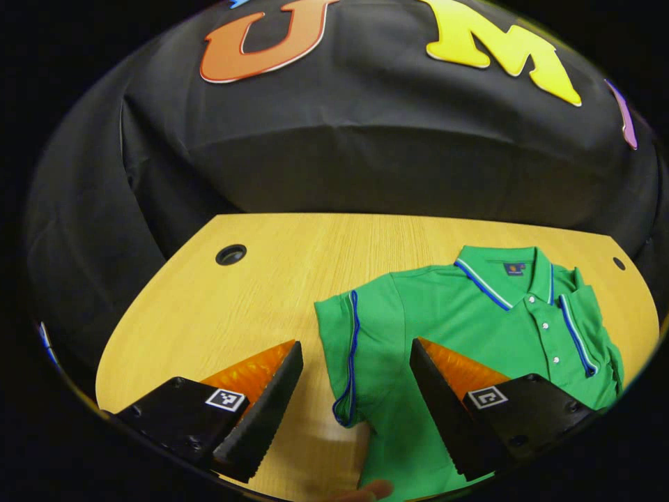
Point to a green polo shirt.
(452, 328)
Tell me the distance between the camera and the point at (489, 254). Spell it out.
Two hundred sixty-three millimetres
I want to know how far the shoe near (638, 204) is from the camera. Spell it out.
Not in view
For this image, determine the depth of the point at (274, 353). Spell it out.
One hundred twenty-six millimetres
